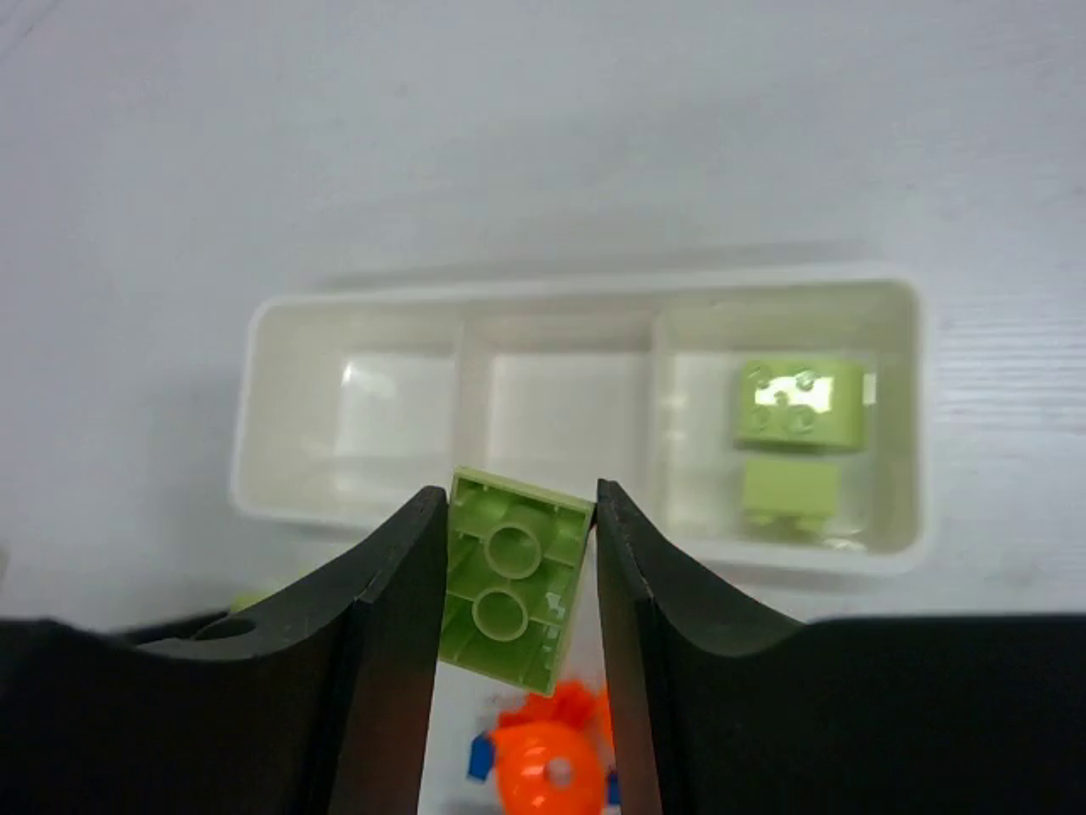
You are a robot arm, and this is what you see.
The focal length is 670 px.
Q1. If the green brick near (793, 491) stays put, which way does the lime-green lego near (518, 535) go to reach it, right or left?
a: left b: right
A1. b

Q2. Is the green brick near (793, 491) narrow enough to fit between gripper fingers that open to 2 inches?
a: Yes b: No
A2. a

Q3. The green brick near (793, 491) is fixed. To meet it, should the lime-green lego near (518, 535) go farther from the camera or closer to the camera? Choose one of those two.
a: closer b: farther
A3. b

